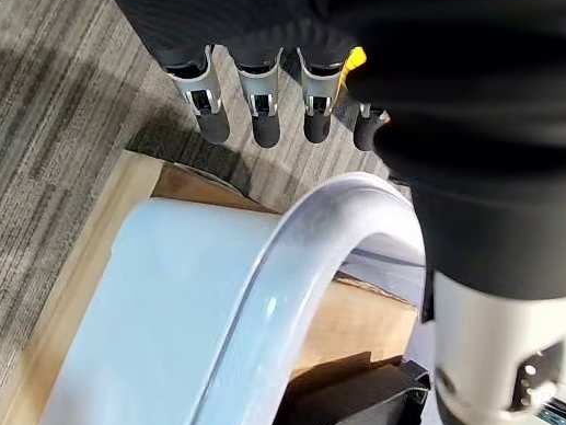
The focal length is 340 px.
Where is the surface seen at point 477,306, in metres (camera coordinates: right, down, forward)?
(0.037, 0.018, 0.065)

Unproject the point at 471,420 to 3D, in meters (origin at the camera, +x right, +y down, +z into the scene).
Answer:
(0.044, 0.048, 0.079)

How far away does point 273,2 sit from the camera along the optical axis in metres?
0.068

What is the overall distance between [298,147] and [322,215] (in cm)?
66.9

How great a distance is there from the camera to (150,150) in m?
0.579

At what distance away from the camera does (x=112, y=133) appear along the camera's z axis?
539 millimetres

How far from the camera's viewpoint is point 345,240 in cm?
13.6

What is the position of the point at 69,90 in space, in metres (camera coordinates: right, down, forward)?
(-0.307, -0.176, 0.498)

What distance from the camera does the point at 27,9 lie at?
45.5 cm

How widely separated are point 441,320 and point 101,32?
1.974 ft

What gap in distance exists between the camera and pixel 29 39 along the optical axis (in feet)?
1.513

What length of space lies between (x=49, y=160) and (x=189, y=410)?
0.499m

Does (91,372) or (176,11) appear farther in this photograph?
(91,372)

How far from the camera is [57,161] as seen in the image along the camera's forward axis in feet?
1.647

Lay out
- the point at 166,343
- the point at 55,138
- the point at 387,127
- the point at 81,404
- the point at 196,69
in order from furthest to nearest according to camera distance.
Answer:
the point at 55,138 → the point at 81,404 → the point at 166,343 → the point at 196,69 → the point at 387,127

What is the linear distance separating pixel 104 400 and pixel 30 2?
1.652 ft

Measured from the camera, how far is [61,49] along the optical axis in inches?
19.04

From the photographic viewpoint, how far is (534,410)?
73 mm

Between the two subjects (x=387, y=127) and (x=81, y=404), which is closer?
(x=387, y=127)

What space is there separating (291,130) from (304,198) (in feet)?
2.133

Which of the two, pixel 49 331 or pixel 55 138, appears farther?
pixel 55 138

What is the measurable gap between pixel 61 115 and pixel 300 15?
54.3 cm

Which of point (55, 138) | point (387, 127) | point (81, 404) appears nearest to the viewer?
point (387, 127)
